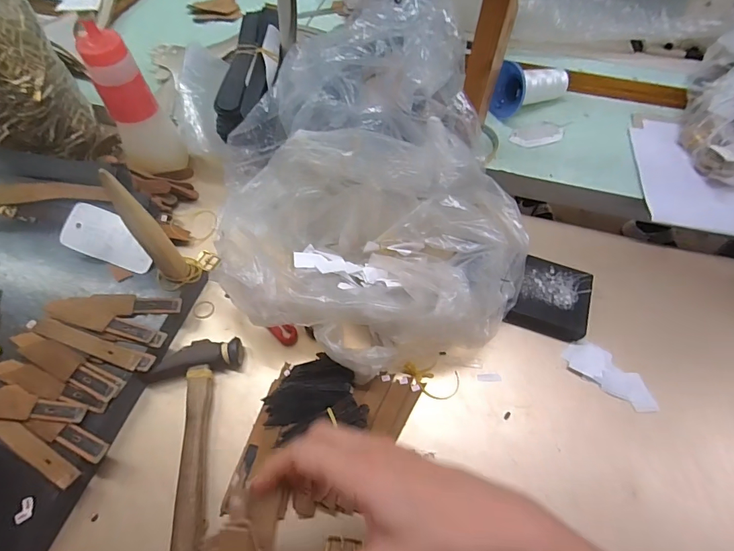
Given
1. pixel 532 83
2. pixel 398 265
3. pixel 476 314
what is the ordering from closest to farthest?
1. pixel 476 314
2. pixel 398 265
3. pixel 532 83

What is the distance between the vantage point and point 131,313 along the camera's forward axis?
41.6 cm

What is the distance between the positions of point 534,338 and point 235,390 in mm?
316

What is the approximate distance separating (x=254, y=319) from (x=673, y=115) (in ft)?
2.026

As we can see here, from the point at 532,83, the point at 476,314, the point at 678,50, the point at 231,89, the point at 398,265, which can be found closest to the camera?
the point at 476,314

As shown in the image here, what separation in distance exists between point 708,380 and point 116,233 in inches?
24.99

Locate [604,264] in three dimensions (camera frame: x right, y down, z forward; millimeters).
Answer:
(299, -14, 510)

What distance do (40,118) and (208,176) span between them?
0.654 feet

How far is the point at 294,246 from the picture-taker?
45.7cm

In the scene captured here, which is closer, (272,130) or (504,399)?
(504,399)

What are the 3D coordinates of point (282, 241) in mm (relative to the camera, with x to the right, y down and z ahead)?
(-96, -38, 458)

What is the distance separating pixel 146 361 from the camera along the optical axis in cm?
39.1

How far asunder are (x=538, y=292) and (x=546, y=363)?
7.5 centimetres

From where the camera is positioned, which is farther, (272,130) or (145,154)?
(145,154)

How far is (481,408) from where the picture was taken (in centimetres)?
39.7

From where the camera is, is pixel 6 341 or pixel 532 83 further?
pixel 532 83

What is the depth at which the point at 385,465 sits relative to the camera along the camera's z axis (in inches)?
8.78

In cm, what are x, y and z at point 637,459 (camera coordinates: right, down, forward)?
(24.8, 16.9, 37.1)

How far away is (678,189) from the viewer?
505 mm

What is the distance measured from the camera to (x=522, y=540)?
0.201 m

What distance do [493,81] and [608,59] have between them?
26.1 centimetres

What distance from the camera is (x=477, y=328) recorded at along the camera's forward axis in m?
0.375

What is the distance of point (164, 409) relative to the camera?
1.279 feet
